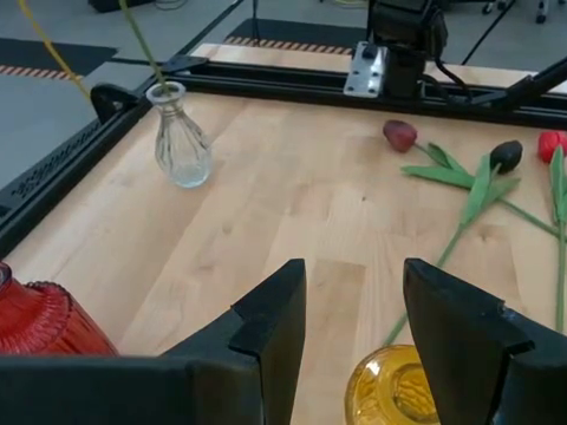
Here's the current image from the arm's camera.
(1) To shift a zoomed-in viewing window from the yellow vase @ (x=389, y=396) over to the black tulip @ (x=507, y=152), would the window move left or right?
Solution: Right.
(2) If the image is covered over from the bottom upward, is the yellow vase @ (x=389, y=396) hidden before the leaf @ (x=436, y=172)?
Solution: Yes.
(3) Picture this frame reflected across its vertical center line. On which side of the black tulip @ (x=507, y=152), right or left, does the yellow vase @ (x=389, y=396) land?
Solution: Right.
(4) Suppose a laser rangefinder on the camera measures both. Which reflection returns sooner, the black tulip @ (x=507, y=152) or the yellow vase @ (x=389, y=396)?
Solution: The yellow vase.
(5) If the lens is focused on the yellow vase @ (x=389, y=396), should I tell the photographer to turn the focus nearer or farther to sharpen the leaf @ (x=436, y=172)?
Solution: Farther.
